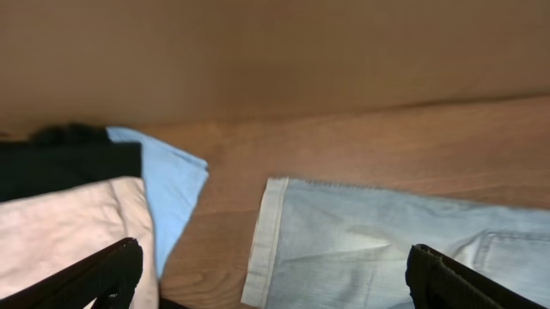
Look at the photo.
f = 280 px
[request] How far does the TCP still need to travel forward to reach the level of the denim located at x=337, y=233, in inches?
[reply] 10.4
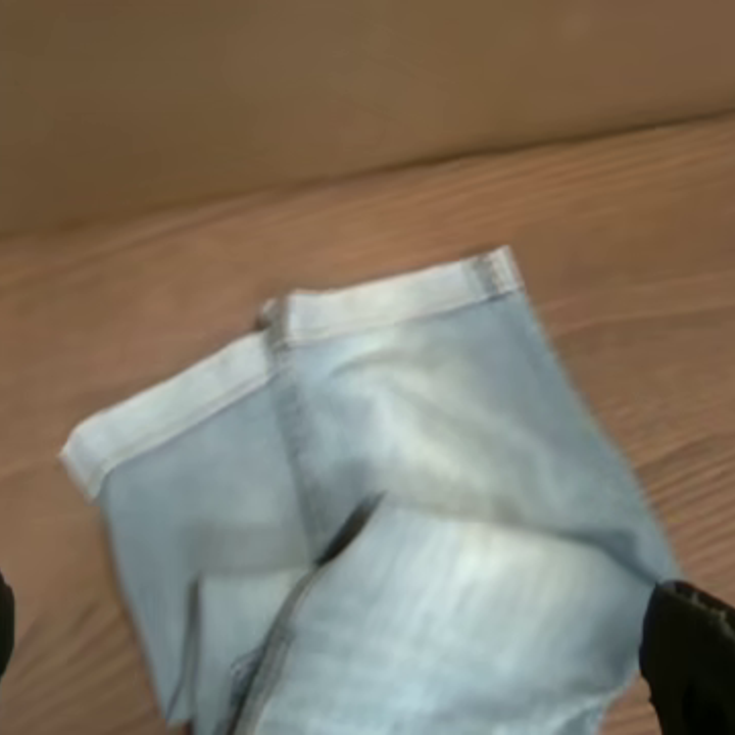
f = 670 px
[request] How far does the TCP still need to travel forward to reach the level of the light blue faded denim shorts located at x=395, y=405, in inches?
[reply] 13.0
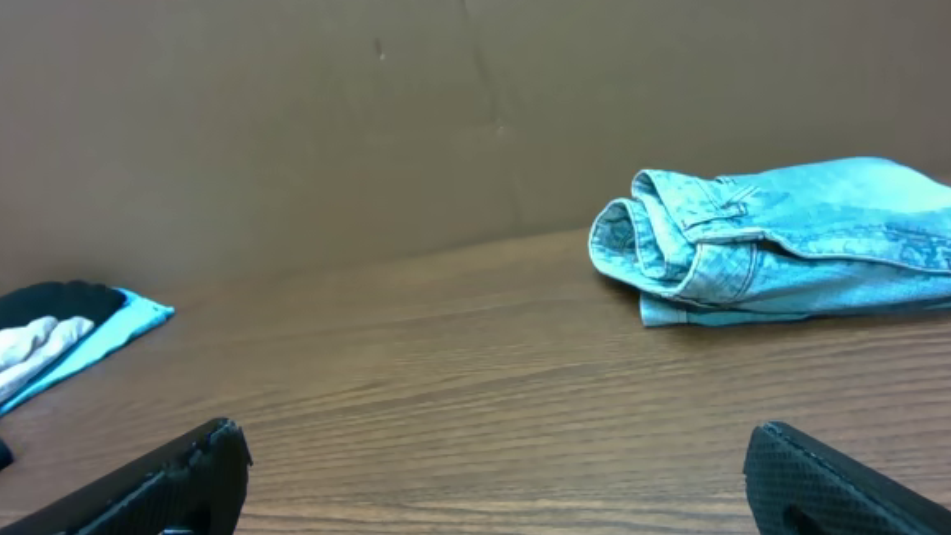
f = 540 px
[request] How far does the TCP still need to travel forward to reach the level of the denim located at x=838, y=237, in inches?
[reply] 10.7
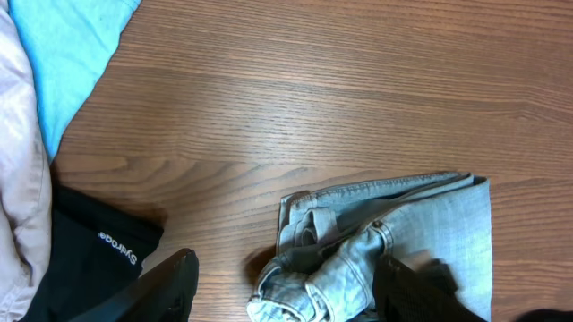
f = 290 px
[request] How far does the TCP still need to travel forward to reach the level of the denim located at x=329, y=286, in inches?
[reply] 4.2
